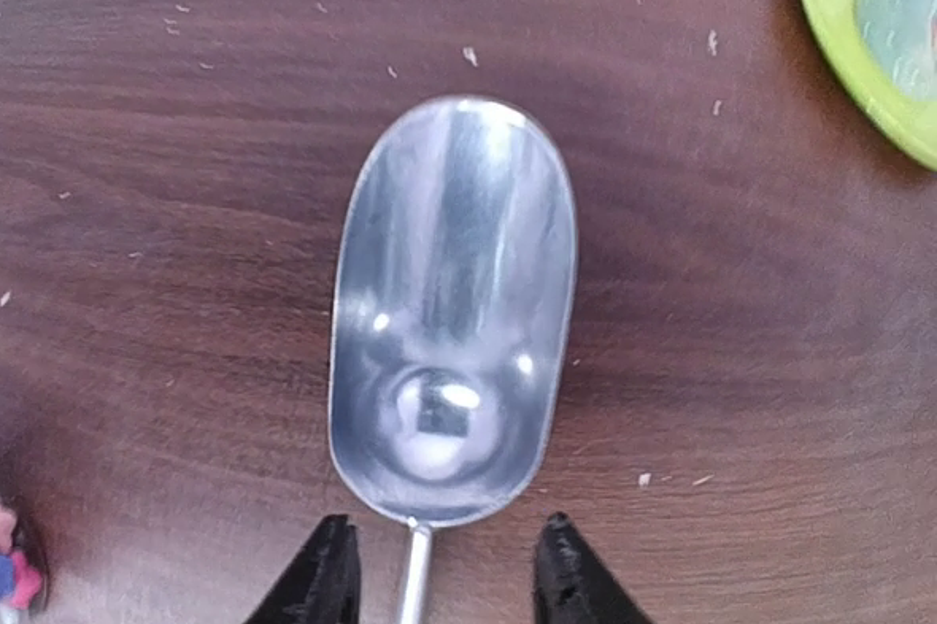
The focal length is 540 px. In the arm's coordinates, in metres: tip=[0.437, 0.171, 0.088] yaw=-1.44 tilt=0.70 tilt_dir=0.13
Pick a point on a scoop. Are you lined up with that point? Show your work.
Scoop: at (458, 245)
Going straight down, the gripper lands at: (445, 502)
Offset right in the picture ≈ 0.004 m
Offset up in the picture ≈ 0.063 m
Picture right, in the arm's axes = (cos(yaw), sin(yaw)) = (cos(-1.44), sin(-1.44)) = (0.130, -0.991)
Picture up, in the arm's axes = (-sin(yaw), cos(yaw)) = (0.991, 0.130)
Move = offset right · picture right + offset up · picture up = 0.004 · (0.130, -0.991) + 0.063 · (0.991, 0.130) = (0.063, 0.004) m
New position = tip + move = (0.437, 0.171) + (0.063, 0.004) = (0.500, 0.175) m
Length of the move = √(0.063² + 0.004²) = 0.063 m
Lined up (within 0.02 m)? 0.063 ≥ 0.02, so no
